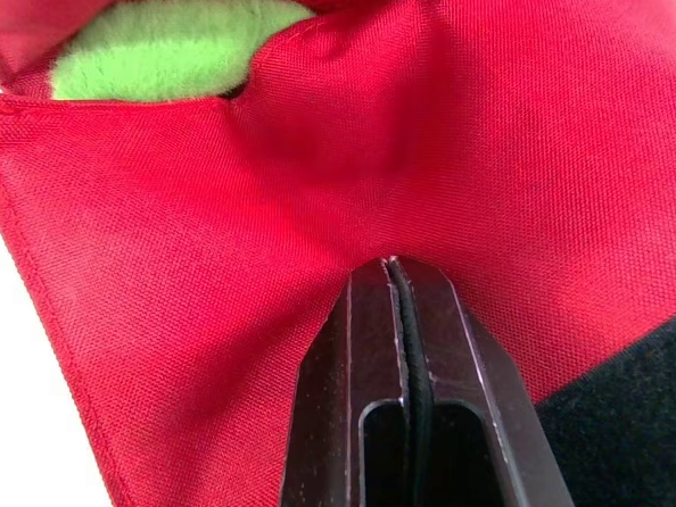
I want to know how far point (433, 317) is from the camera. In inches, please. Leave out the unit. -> 2.7
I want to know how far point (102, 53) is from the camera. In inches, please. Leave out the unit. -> 3.9
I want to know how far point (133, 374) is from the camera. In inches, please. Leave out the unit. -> 3.2
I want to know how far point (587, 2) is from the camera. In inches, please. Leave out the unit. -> 3.4
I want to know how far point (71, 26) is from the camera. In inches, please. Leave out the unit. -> 3.6
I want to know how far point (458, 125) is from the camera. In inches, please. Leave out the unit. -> 3.6
